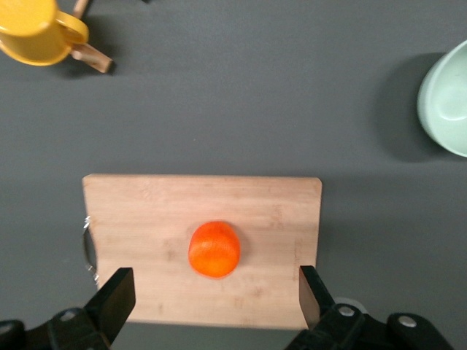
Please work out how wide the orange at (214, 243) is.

Just about 2.6 inches.

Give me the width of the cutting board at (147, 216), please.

Looks like 12.9 inches.

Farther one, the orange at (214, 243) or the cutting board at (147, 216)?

My answer is the cutting board.

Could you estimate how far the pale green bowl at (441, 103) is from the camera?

It's about 13.5 inches away.

